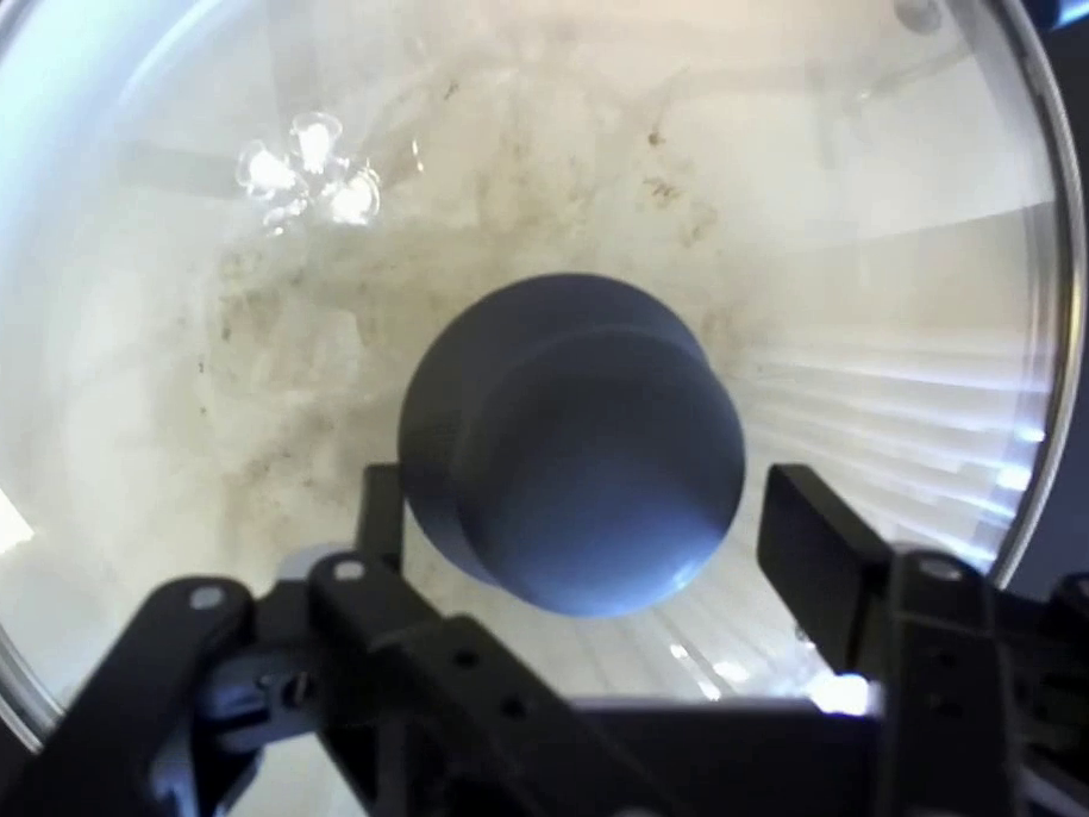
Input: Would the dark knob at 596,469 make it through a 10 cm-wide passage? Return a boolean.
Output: true
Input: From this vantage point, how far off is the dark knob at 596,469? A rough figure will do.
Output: 15 cm
